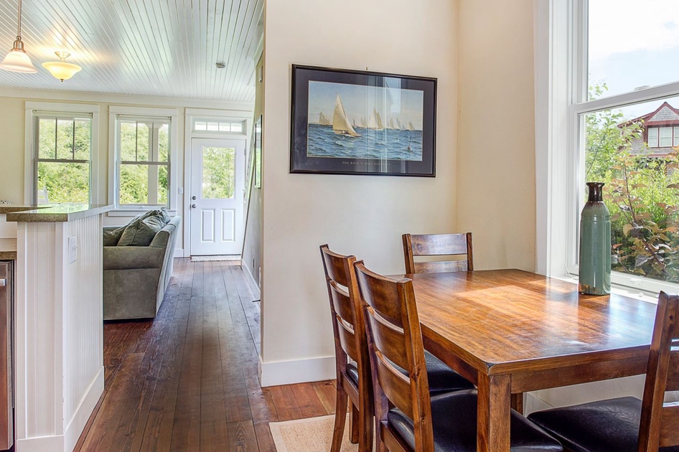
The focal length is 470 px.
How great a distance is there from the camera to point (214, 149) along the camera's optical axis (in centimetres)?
792

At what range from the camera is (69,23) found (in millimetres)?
4367

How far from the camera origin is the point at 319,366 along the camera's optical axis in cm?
293

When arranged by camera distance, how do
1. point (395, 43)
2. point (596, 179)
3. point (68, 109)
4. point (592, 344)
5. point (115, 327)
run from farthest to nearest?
1. point (68, 109)
2. point (115, 327)
3. point (395, 43)
4. point (596, 179)
5. point (592, 344)

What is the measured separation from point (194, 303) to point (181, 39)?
266 cm

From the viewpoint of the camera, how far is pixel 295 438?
2.22m

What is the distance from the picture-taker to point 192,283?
589cm

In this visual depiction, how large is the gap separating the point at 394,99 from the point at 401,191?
0.59 metres

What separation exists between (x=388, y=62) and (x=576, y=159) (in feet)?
4.42

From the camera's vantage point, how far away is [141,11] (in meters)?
4.06

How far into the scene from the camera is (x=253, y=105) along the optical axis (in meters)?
8.15

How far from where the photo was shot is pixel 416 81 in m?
3.00

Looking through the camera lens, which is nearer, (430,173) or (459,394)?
(459,394)

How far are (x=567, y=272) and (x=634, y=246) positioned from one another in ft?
1.29

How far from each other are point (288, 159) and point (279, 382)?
1.32m

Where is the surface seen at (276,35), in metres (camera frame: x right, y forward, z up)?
(-0.37, 2.76, 1.12)

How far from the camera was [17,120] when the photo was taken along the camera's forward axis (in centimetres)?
726

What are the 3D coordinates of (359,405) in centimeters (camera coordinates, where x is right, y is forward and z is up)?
(7, 167, -62)

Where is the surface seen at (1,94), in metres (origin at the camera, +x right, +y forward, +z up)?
(-4.97, 7.16, 1.95)

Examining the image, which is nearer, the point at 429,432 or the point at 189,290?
the point at 429,432

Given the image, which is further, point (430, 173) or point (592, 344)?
point (430, 173)

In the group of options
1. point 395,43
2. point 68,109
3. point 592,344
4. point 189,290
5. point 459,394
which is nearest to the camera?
point 592,344

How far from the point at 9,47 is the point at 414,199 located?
474 centimetres
